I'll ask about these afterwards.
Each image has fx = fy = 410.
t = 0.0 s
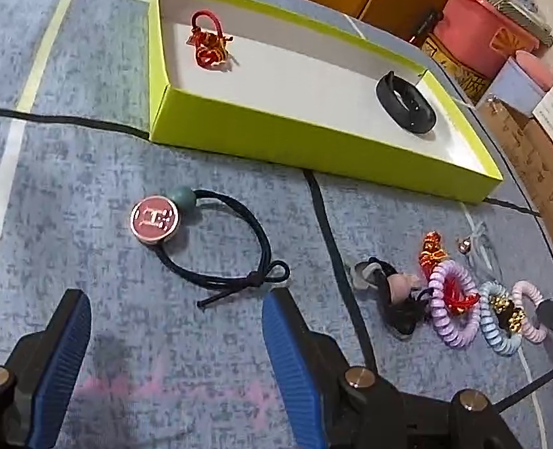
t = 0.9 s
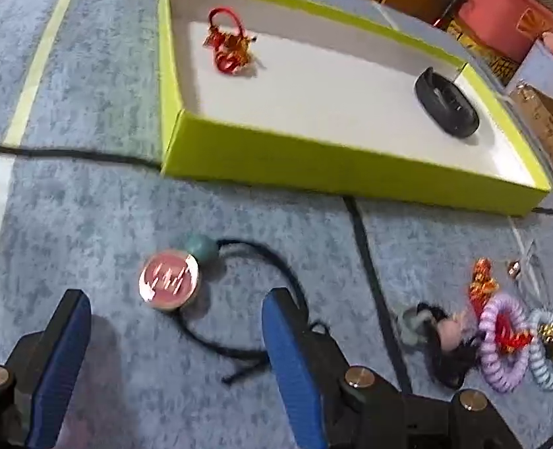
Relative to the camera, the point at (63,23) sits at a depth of 7.5 inches.
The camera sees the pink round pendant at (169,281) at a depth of 5.1 inches.
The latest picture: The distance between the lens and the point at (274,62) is 9.6 inches.
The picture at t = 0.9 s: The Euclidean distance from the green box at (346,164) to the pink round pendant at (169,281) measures 3.6 inches.
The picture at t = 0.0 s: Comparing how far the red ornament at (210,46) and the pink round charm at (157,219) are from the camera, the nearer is the pink round charm.
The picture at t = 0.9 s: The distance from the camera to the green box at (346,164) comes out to 6.9 inches.
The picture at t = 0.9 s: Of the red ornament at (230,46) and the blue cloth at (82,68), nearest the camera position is the blue cloth.
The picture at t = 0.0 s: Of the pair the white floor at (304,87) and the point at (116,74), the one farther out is the white floor at (304,87).
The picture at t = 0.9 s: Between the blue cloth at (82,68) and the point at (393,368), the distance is 7.9 inches.
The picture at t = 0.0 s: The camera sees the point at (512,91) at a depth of 37.3 inches.
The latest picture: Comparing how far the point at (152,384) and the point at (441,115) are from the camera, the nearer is the point at (152,384).
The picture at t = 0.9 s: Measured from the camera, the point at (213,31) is 8.8 inches away.
